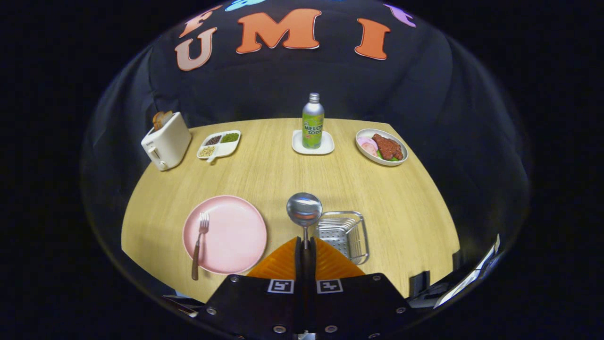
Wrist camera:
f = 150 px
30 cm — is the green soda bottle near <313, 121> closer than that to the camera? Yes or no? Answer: No
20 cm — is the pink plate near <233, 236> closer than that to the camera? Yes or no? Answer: No
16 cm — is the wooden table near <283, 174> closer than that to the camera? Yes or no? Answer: No
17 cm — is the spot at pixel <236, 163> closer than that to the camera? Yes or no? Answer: No
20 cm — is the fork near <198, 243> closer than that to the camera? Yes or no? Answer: No
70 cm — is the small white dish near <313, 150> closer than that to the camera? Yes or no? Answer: Yes
